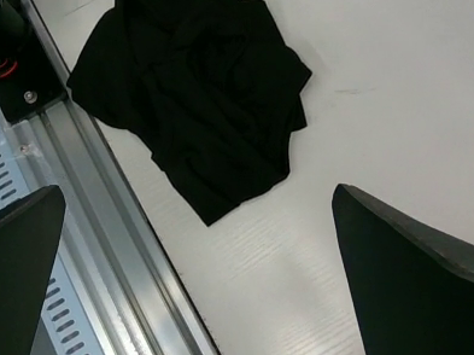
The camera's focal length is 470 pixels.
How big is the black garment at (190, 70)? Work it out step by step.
Real span ≈ 23.5 cm
Edge pixels: (115, 1), (289, 163)
Apparent span = √((289 - 115)² + (163 - 1)²) = 238 px
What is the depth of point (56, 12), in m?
0.538
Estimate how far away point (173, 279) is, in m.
0.433
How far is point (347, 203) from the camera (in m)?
0.140
